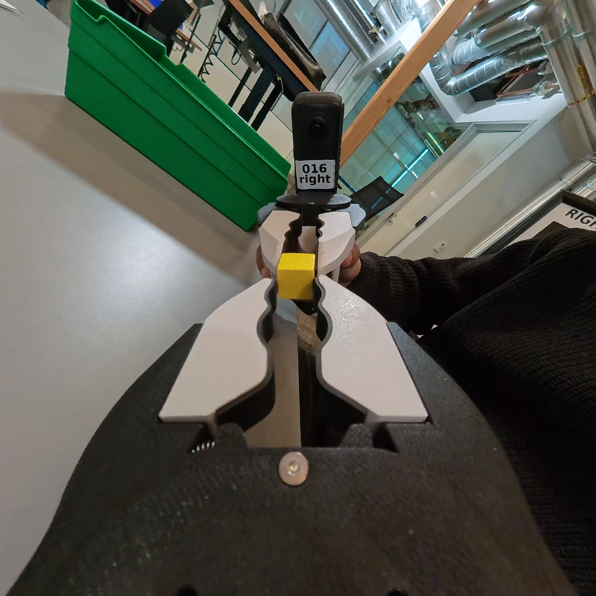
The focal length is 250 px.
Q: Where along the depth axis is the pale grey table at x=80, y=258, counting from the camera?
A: 17.4 centimetres
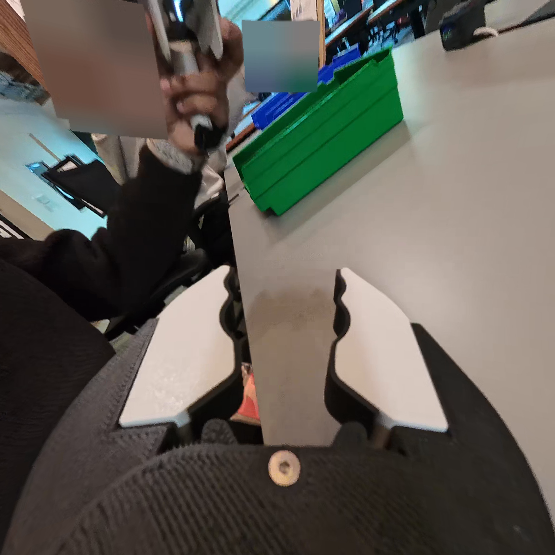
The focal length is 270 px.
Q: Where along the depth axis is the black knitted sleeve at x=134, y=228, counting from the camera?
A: 39.4 centimetres
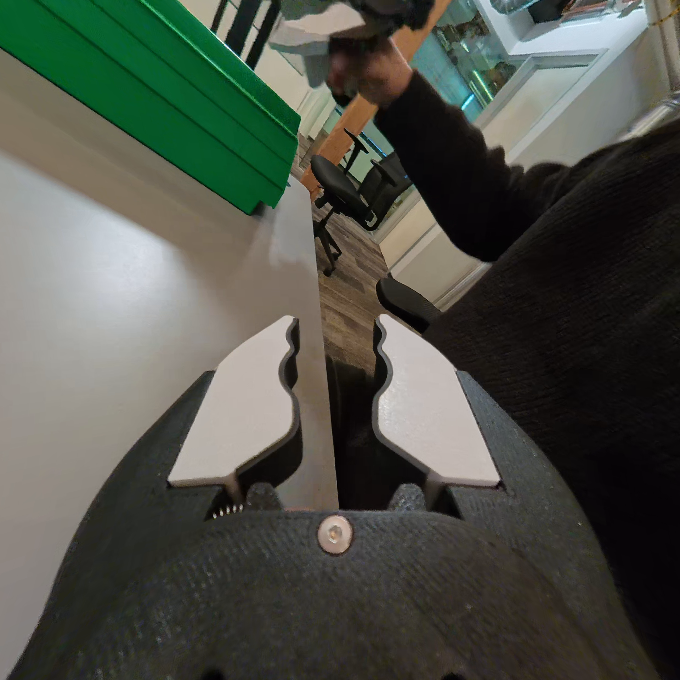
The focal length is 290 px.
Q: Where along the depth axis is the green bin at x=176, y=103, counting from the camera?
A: 26.4 centimetres
